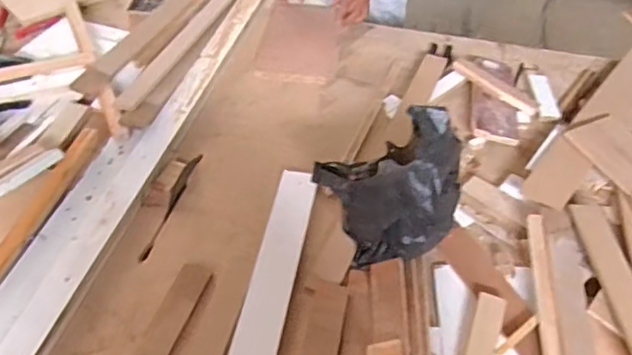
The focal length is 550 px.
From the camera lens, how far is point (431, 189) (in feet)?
2.51

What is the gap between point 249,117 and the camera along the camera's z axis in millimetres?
1112

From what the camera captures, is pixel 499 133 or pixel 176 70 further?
pixel 176 70

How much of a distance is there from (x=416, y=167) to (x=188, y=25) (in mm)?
745

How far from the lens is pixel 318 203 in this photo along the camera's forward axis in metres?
0.93

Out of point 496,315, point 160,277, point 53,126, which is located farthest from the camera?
point 53,126

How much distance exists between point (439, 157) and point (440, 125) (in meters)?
0.05

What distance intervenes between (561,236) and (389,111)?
1.347 feet

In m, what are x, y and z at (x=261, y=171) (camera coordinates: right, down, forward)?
(-0.100, -0.012, 1.018)

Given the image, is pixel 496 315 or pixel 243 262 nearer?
pixel 496 315

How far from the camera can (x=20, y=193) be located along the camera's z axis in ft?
2.96

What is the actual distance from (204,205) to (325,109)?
32.7 cm

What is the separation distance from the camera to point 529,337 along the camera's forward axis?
0.76 meters

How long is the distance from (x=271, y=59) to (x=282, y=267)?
532 millimetres

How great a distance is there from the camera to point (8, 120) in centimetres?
108.2

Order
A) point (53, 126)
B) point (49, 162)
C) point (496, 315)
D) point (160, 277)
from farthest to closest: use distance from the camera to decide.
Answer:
1. point (53, 126)
2. point (49, 162)
3. point (160, 277)
4. point (496, 315)

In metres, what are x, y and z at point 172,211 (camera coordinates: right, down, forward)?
(-0.247, 0.059, 0.954)

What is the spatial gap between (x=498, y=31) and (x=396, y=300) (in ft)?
6.88

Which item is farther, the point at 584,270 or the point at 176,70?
the point at 176,70

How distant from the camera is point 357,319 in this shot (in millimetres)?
798

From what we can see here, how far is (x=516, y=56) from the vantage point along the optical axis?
1.21 meters

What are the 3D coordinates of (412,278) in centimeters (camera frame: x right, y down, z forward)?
(14.3, 15.0, 81.5)

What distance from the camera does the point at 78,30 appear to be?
126.8 cm
